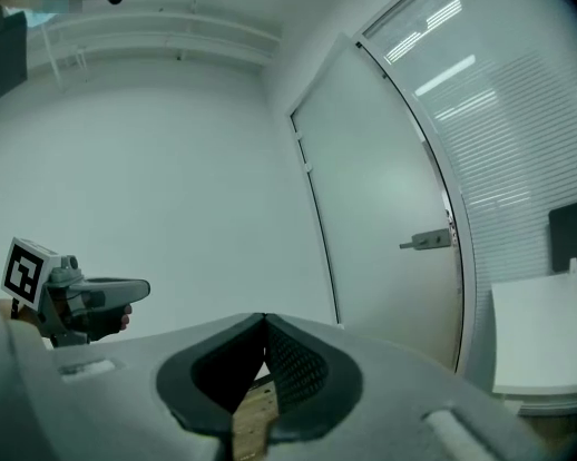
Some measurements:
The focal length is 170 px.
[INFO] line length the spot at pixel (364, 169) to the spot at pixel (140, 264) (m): 1.49
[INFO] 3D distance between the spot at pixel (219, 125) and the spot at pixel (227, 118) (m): 0.14
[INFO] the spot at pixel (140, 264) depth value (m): 0.79
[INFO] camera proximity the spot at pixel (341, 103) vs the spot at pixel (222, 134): spot at pixel (341, 103)
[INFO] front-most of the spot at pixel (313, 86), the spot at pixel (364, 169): spot at pixel (364, 169)
